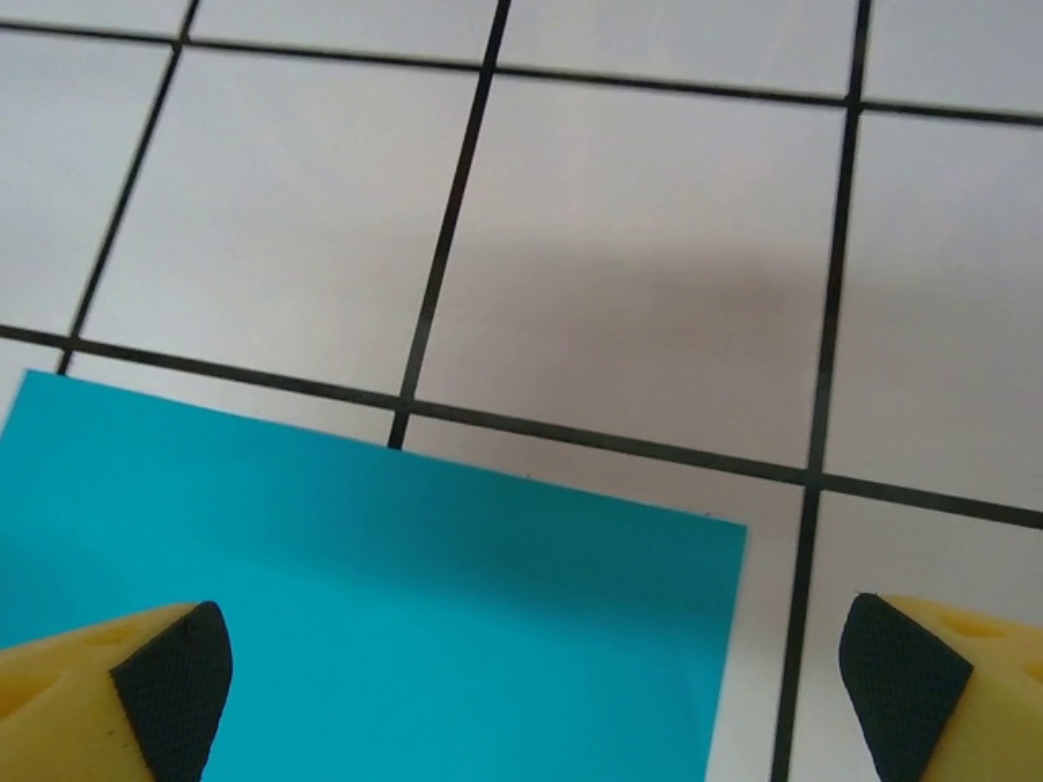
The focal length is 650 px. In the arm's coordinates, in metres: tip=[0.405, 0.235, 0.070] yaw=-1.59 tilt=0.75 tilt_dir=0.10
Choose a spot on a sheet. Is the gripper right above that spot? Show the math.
Sheet: pixel (375, 618)
Spot straight below the gripper: (563, 617)
Offset right in the picture ≈ -0.045 m
Offset up in the picture ≈ 0.000 m
Picture right, in the arm's axes = (cos(yaw), sin(yaw)) = (cos(-1.59), sin(-1.59)) = (-0.019, -1.000)
Picture up, in the arm's axes = (-sin(yaw), cos(yaw)) = (1.000, -0.019)
Move = offset right * picture right + offset up * picture up = -0.045 * (-0.019, -1.000) + 0.000 * (1.000, -0.019) = (0.001, 0.045) m
Goal = tip + move = (0.405, 0.235) + (0.001, 0.045) = (0.406, 0.280) m
Length of the move = sqrt(0.001^2 + 0.045^2) = 0.045 m
Lined up (within 0.02 m)? 0.045 >= 0.02, so no
